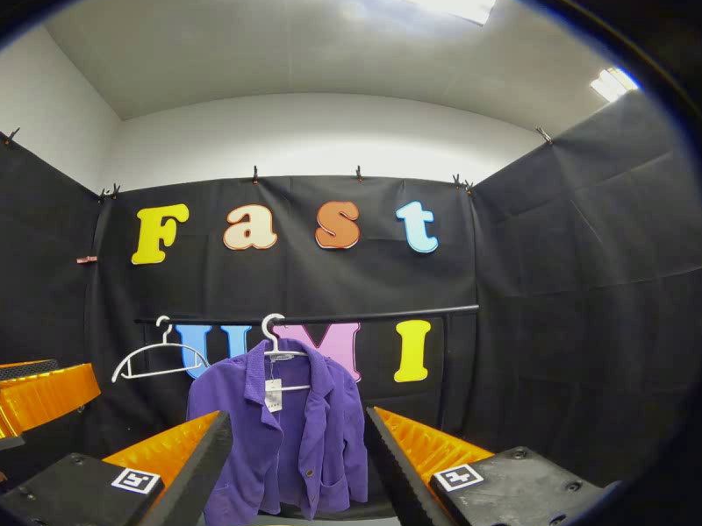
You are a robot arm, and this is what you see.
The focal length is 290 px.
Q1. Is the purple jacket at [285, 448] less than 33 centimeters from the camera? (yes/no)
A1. No.

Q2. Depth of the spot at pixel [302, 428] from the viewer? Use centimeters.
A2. 53.1 centimeters.

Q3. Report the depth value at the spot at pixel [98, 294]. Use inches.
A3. 33.2 inches.

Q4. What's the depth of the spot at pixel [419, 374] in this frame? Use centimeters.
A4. 105.4 centimeters.

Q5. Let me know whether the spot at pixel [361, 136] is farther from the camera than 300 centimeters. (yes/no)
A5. No.

